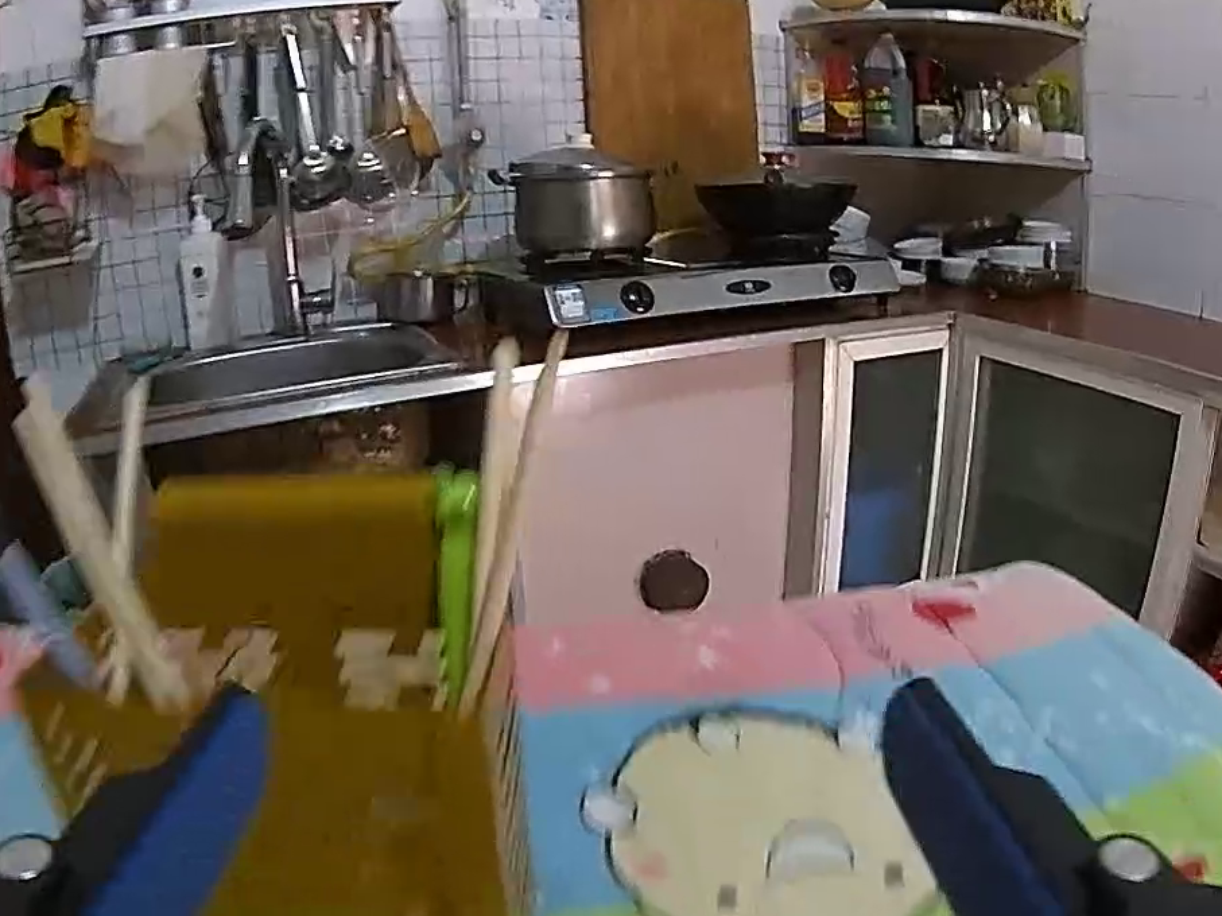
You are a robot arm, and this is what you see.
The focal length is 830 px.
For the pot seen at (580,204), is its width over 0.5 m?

no

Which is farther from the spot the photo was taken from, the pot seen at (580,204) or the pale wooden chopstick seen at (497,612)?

the pot

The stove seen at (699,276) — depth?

1.30 m

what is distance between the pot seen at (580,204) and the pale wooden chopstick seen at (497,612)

1.15 m

